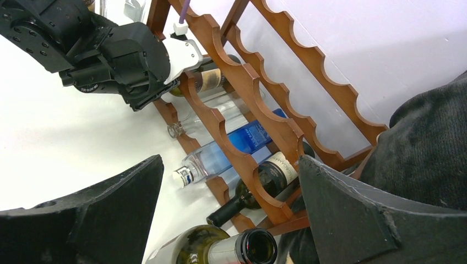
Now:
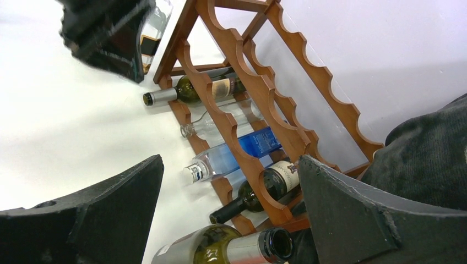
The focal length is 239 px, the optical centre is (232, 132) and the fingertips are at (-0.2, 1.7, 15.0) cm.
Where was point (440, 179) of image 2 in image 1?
[457, 163]
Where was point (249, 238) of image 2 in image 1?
[228, 242]
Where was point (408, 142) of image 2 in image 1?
[416, 121]
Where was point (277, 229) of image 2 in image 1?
[256, 232]
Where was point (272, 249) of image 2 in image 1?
[249, 255]
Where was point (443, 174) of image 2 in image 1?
[460, 157]
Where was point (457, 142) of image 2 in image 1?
out of view
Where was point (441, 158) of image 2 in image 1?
[457, 138]
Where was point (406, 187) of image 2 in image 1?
[416, 174]
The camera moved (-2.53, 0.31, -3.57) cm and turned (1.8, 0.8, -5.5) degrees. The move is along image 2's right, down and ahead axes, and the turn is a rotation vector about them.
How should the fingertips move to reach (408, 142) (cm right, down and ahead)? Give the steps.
In image 1: (416, 121)
Lens distortion: small
Corrected for the turn = (416, 121) rotated by (-1.8, -0.8, 5.5) degrees = (411, 146)
Shift in y = 146 - 142 = 4 px, too small to triangulate
Depth by eye ≈ 29.5 cm
Right of the camera ≈ 22.0 cm
Down from the camera ≈ 1.2 cm
From the fingertips = (right, down, depth) - fingertips = (22.0, 1.2, 29.5) - (-0.2, 1.7, 15.0) = (22.2, -0.5, 14.5) cm
Would the fingertips close on that exact spot? no
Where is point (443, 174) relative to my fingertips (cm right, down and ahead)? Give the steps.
In image 1: (460, 157)
Lens distortion: small
Corrected for the turn = (460, 157) rotated by (-1.8, -0.8, 5.5) degrees = (451, 186)
Shift in y = 186 - 174 = 12 px
Pixels from centre = 186 - 132 = 54 px
Depth = (focal length * move down - pixels from centre * move ahead) / shift = (239 * 0.31 - 54 * (-3.57)) / 12 = (74.09 - (-192.78)) / 12 = 266.87 / 12 = 22.2 cm
Right of the camera ≈ 19.8 cm
Down from the camera ≈ 3.9 cm
From the fingertips = (right, down, depth) - fingertips = (19.8, 3.9, 22.2) - (-0.2, 1.7, 15.0) = (20.0, 2.2, 7.2) cm
Would the fingertips close on that exact spot? no
